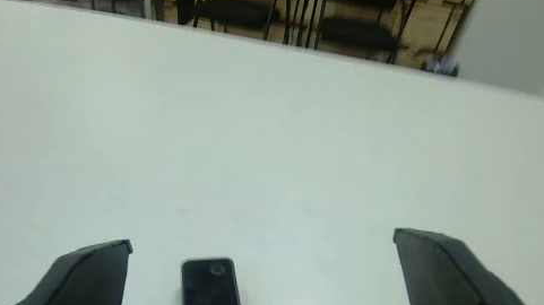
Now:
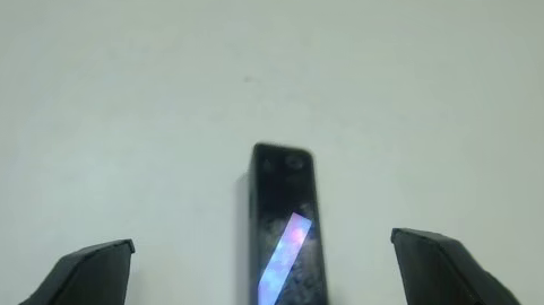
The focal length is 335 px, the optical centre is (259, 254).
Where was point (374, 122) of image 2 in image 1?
[288, 228]
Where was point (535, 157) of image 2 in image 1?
[433, 225]
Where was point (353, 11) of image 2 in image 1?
[263, 149]
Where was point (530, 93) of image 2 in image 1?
[421, 175]
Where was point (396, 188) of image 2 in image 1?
[312, 276]
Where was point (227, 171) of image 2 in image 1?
[165, 292]
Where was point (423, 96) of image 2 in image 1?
[327, 199]
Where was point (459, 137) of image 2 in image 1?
[363, 224]
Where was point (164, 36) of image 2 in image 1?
[112, 199]
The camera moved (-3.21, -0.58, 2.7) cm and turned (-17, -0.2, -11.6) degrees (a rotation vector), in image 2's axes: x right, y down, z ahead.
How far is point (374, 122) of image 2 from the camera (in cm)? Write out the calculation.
In image 1: (288, 228)
Lens distortion: small
With the camera's turn undone = (288, 228) rotated by (17, 0.2, 11.6) degrees = (307, 130)
Disparity in x = 307 - 374 = -67 px
Pixels from centre = 307 - 259 = 48 px
Depth = (focal length · move right - pixels from centre · move ahead) / disparity = (335 · (-3.21) - 48 · 2.7) / (-67) = (-1075.35 - 129.6) / (-67) = -1204.95 / (-67) = 18.0 cm
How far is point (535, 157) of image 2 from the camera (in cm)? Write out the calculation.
In image 1: (433, 225)
Lens distortion: small
With the camera's turn undone = (433, 225) rotated by (17, 0.2, 11.6) degrees = (457, 159)
Disparity in x = 457 - 535 = -78 px
Pixels from centre = 457 - 259 = 198 px
Depth = (focal length · move right - pixels from centre · move ahead) / disparity = (335 · (-3.21) - 198 · 2.7) / (-78) = (-1075.35 - 534.6) / (-78) = -1609.95 / (-78) = 20.6 cm
